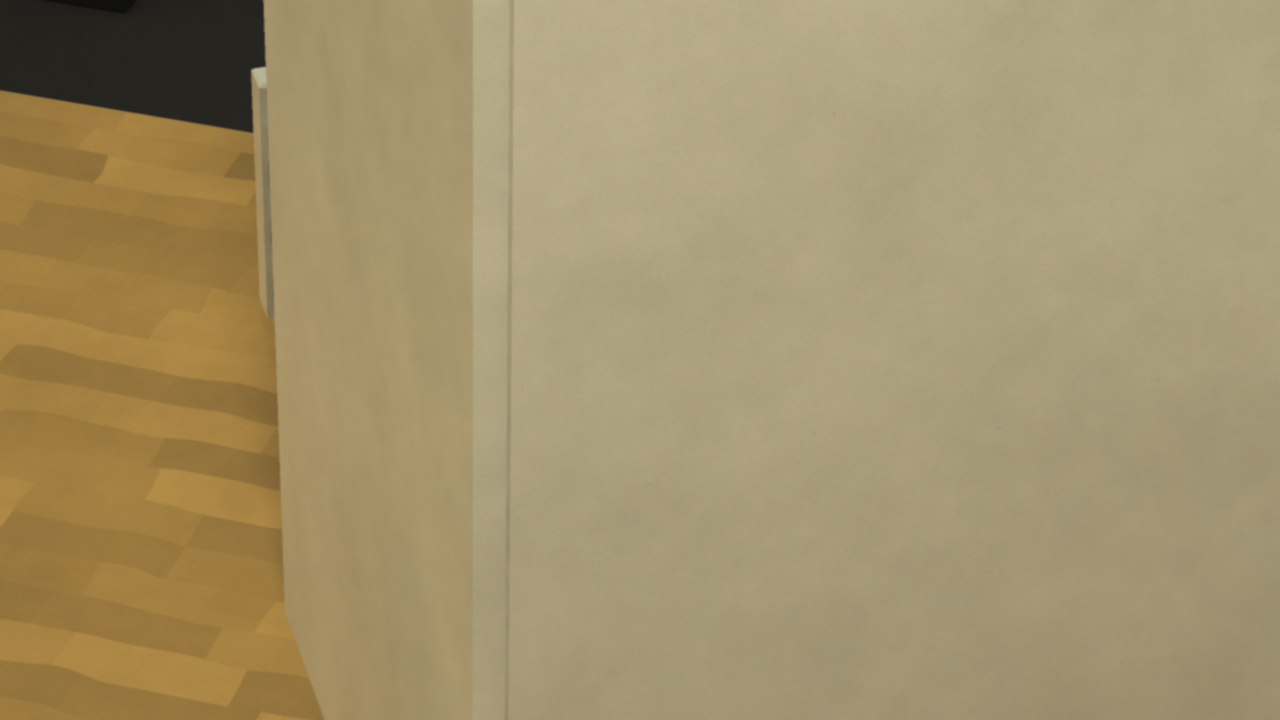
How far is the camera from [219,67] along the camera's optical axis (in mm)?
3218

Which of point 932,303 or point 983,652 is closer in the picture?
point 932,303

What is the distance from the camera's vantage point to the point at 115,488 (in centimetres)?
123.5

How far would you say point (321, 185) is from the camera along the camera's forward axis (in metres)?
1.02

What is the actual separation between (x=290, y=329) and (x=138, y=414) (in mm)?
184

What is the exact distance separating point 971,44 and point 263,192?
0.45m

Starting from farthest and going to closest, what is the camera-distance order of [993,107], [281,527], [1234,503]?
[281,527] > [1234,503] > [993,107]

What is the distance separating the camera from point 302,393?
3.593 feet

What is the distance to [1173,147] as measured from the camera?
0.89 m

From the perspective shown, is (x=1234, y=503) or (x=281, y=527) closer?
(x=1234, y=503)

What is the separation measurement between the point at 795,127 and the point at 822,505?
109 millimetres

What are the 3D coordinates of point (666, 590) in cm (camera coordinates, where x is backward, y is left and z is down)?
(-91.9, -0.6, 5.5)

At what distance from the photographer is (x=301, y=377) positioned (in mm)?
1093

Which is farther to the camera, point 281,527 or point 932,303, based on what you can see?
point 281,527

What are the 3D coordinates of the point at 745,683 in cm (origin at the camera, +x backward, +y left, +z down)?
(-94.3, -2.6, 8.0)

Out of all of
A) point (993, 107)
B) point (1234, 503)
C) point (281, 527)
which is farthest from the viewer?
point (281, 527)

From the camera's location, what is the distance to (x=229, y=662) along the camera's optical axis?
45.80 inches

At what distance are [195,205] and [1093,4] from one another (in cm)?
58.0

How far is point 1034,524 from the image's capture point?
3.091ft

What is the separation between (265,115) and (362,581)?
24.4 cm

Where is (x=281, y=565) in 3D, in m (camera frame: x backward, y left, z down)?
(-1.203, 0.113, 0.065)

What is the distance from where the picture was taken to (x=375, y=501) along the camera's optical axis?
3.313ft

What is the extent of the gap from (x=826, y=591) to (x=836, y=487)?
0.03 metres
